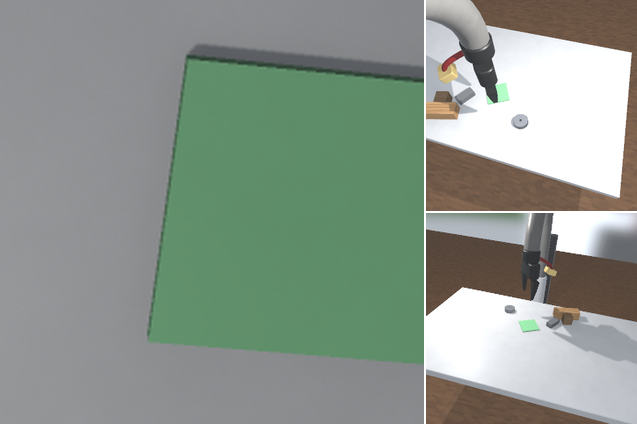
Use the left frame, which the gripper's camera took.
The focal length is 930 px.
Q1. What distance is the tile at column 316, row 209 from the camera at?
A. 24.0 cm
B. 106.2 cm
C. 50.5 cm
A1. A. 24.0 cm

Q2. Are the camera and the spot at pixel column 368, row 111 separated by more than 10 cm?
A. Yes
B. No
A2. A. Yes

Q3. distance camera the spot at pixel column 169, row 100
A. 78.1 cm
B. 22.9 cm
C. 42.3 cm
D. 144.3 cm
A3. B. 22.9 cm

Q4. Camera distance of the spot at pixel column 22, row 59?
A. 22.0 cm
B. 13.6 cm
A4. A. 22.0 cm

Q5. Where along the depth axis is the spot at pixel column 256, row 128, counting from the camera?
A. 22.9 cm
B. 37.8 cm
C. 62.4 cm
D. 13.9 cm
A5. A. 22.9 cm

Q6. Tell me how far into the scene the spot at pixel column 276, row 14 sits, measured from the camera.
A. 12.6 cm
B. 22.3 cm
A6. B. 22.3 cm

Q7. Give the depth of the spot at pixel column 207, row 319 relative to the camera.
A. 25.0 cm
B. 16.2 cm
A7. A. 25.0 cm

